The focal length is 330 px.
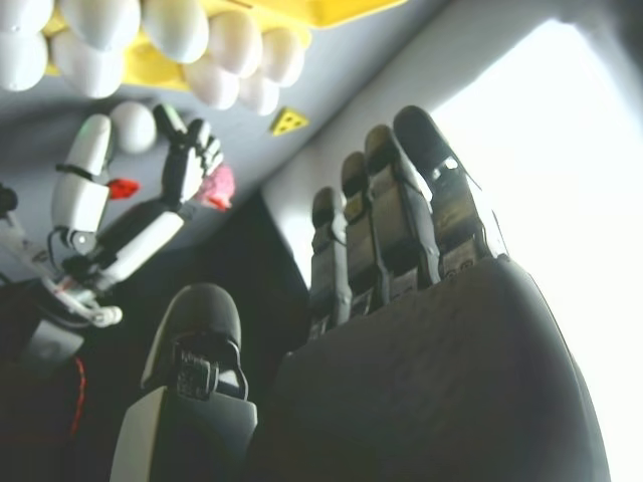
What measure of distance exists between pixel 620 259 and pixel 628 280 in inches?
0.97

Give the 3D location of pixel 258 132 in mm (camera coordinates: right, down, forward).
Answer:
(-111, -160, 442)

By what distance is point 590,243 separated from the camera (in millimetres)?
333

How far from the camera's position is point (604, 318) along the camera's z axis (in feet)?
1.152

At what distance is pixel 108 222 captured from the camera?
1.631ft

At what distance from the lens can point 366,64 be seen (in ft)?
1.299

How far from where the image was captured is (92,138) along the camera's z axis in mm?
262

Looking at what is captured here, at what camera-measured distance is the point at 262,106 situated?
29.0cm

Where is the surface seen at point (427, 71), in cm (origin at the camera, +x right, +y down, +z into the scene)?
(10.1, -20.8, 37.9)

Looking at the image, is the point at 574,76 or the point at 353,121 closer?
the point at 574,76

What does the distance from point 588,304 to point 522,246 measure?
9.2 centimetres

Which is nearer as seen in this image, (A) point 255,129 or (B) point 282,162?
(A) point 255,129

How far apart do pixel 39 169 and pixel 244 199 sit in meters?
0.358

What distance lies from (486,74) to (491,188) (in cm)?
11.9

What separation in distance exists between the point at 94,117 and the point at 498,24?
37.6cm

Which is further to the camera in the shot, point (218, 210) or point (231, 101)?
point (218, 210)

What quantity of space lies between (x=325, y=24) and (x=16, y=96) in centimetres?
24.4

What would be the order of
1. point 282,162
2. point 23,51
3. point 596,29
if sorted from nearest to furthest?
point 23,51
point 596,29
point 282,162

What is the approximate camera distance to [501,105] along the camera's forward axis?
1.100ft

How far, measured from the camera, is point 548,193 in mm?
338

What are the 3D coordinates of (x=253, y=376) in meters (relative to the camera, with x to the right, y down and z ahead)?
(-0.208, 0.301, 0.779)

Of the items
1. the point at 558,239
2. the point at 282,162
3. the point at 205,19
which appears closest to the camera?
the point at 205,19

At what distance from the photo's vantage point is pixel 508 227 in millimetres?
375
